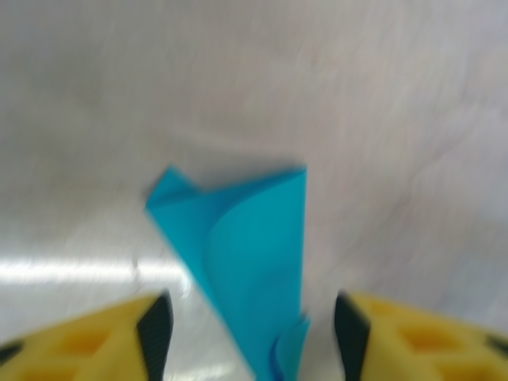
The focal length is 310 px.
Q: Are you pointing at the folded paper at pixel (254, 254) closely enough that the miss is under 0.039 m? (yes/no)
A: Yes
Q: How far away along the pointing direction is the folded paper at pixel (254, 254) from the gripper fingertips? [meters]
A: 0.062
